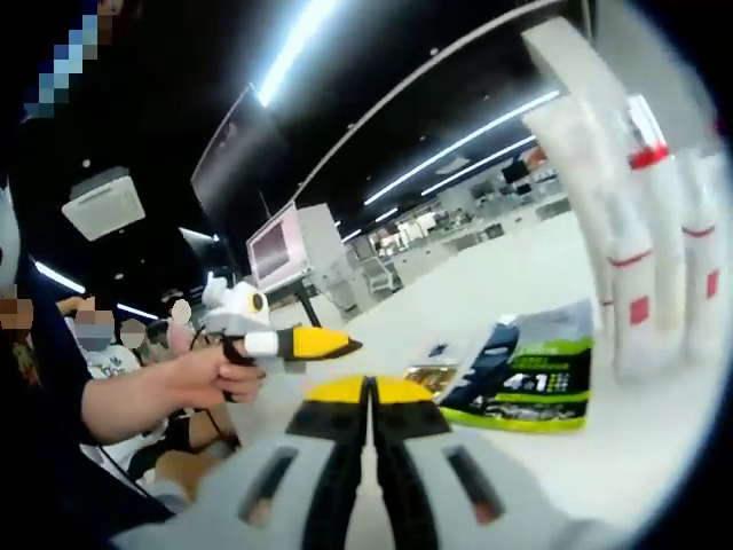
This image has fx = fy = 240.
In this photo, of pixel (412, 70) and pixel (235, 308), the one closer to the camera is pixel (235, 308).
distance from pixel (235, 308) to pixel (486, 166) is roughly 5.69 meters
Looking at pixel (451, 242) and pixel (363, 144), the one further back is pixel (363, 144).
